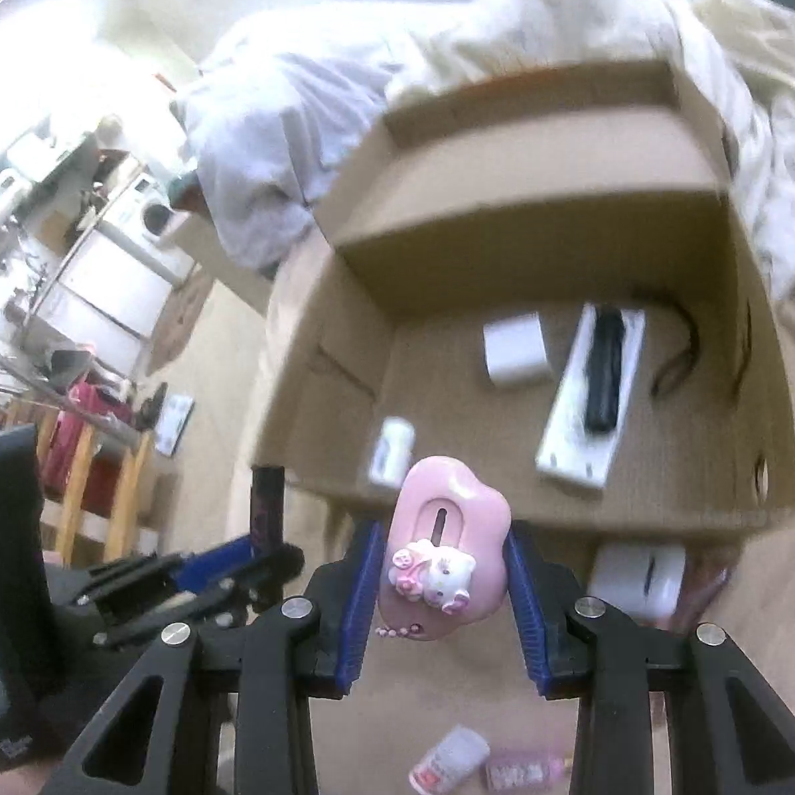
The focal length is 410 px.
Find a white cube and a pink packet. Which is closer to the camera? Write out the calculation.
White cube: pixel (514, 353), depth ≈ 27.2 cm
Pink packet: pixel (521, 774), depth ≈ 16.5 cm
Depths: 16.5 < 27.2
Closer: pink packet
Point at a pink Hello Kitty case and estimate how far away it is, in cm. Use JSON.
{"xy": [448, 538], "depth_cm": 12.2}
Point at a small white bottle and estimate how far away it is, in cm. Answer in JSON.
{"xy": [392, 448], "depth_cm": 28.8}
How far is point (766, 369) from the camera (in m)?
0.149
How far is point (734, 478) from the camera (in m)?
0.199
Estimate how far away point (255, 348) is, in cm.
137.7
